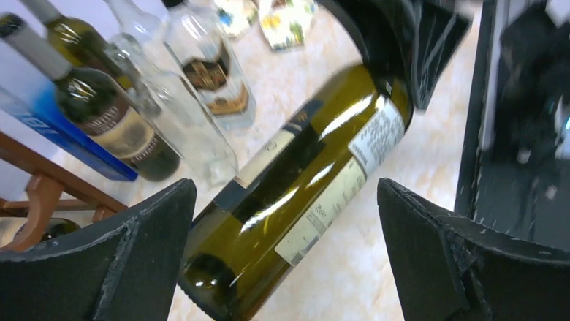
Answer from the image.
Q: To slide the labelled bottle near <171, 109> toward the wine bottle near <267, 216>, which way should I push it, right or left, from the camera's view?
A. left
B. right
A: B
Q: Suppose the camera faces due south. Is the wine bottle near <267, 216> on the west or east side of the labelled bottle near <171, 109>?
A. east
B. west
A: B
